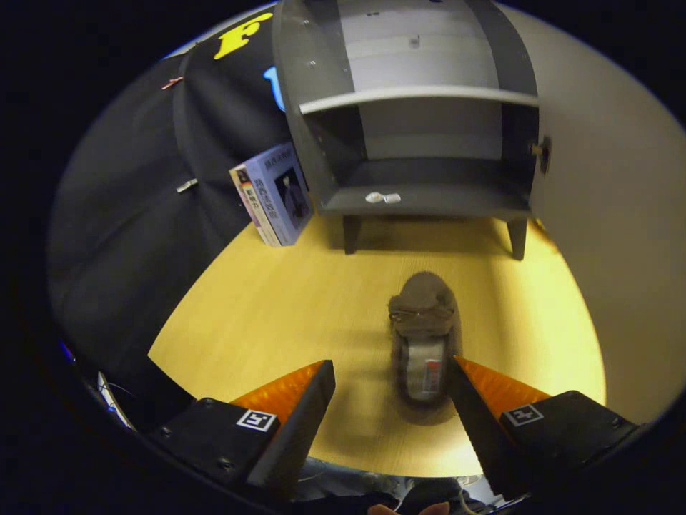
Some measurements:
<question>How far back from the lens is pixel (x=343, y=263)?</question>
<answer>I'd estimate 18.7 in.</answer>
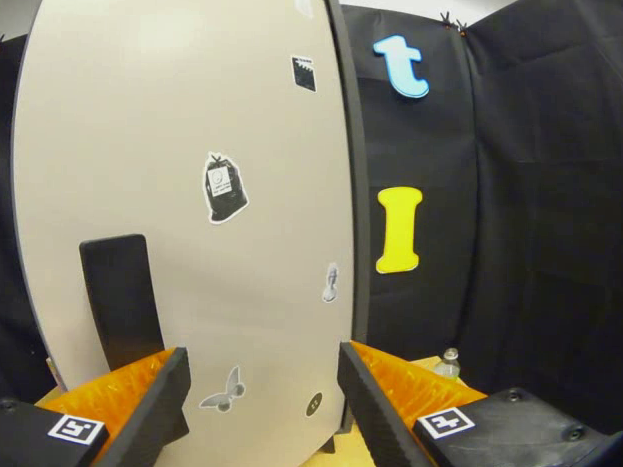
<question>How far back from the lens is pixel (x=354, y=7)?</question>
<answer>I'd estimate 35.6 in.</answer>
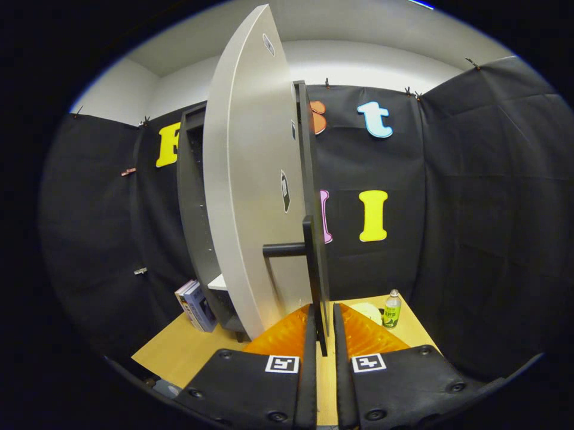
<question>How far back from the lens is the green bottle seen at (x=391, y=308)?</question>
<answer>I'd estimate 23.3 in.</answer>
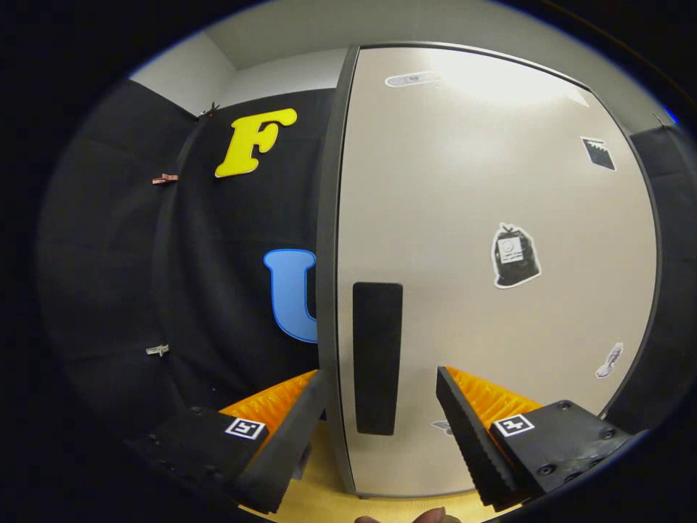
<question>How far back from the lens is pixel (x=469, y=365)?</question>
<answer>I'd estimate 6.0 in.</answer>
